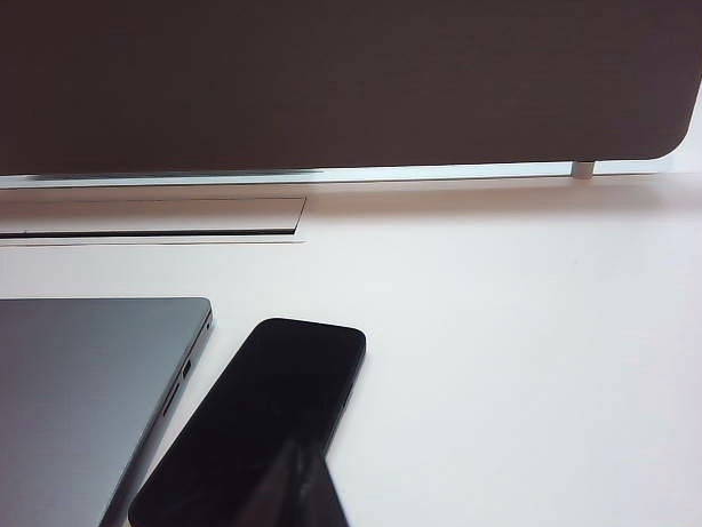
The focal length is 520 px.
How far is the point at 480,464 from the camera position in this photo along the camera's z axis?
0.887 feet

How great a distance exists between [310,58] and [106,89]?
0.229m

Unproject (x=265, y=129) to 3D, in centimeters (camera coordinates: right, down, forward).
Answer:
(-9.7, -15.2, 59.2)

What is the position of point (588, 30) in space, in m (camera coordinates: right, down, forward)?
(0.234, -0.230, 0.514)

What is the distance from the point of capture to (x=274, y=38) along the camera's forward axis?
0.534 meters

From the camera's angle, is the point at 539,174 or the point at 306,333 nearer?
the point at 306,333

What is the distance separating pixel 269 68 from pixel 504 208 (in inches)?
11.40

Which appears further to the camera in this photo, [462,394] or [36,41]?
[36,41]

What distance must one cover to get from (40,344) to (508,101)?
0.487 meters

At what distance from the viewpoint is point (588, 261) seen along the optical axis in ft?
1.459

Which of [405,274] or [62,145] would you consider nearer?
[405,274]

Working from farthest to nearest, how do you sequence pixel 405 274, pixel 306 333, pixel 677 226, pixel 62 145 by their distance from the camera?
pixel 62 145 → pixel 677 226 → pixel 405 274 → pixel 306 333

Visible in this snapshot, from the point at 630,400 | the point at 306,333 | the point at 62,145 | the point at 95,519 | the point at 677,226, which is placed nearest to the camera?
the point at 95,519

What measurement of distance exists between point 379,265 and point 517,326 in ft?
0.437

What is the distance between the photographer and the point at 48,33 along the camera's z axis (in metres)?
0.543

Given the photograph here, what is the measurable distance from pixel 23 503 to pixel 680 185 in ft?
2.128

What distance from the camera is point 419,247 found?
48.1cm

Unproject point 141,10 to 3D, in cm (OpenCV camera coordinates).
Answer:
(-21.1, -25.4, 52.5)

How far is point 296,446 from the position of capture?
27.6cm

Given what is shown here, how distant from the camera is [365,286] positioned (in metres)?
0.426

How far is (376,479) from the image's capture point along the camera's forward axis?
0.872 feet

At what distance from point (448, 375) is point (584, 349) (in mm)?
96

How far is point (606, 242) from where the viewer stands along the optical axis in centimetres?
47.2
